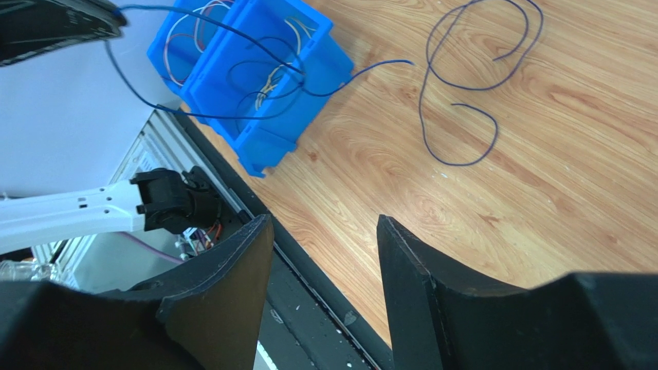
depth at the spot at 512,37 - 15.9 in.
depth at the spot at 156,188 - 18.8 in.
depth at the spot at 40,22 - 6.7 in.
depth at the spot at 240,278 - 3.7 in.
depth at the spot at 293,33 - 21.6 in.
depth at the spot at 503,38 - 16.1 in.
